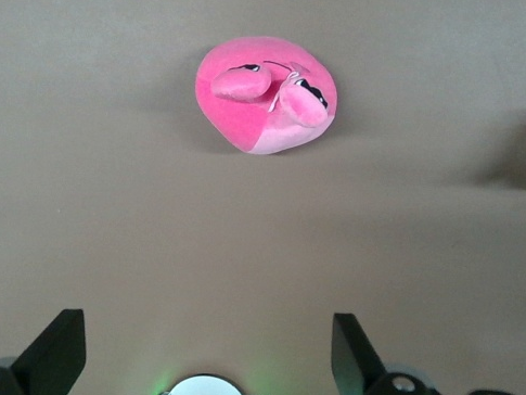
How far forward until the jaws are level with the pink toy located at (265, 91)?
~0.268 metres
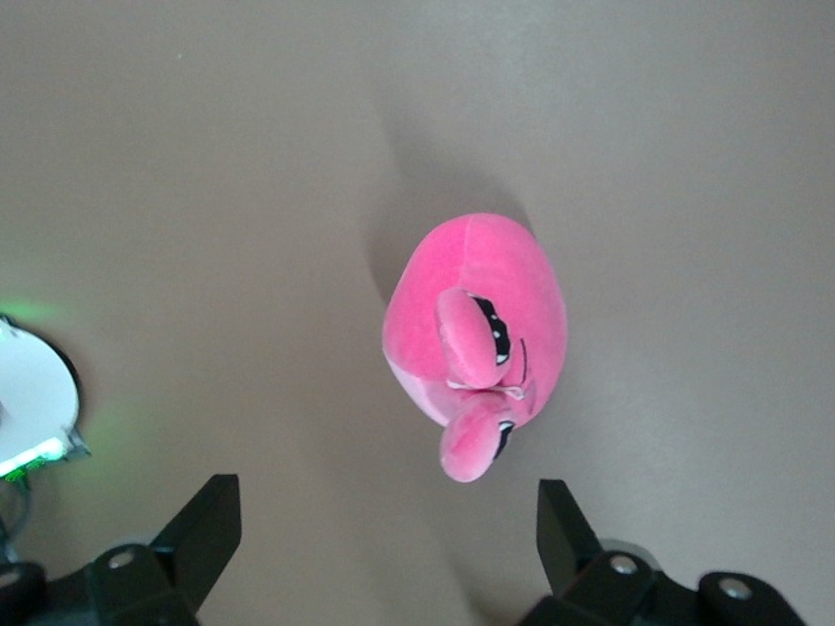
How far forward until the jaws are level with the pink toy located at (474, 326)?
~0.119 metres
